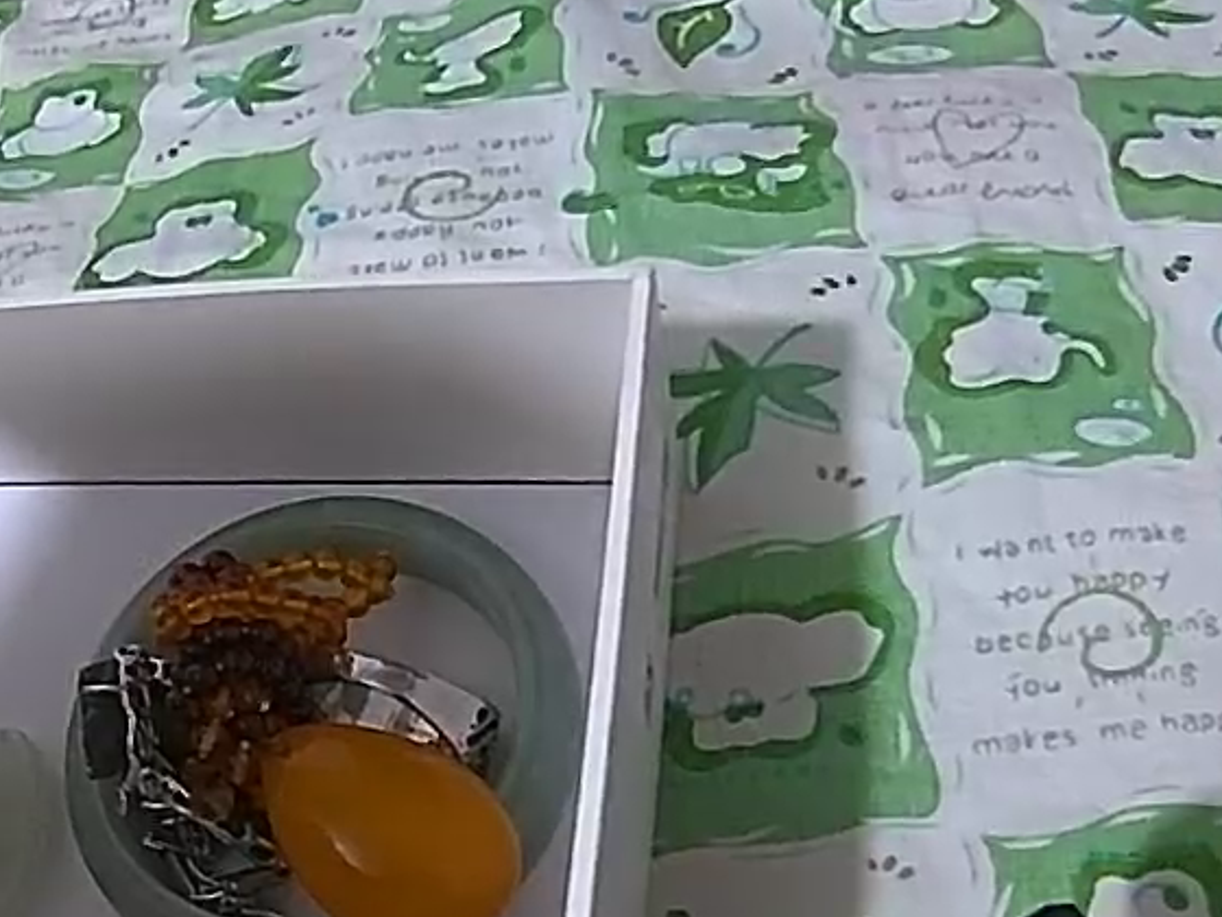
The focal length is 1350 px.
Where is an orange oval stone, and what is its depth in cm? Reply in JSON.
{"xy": [391, 841], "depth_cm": 15.3}
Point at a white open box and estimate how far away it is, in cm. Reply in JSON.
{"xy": [103, 389], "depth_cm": 19.5}
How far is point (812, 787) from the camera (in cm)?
16.5
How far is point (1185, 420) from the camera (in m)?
0.178
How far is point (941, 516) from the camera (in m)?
0.180
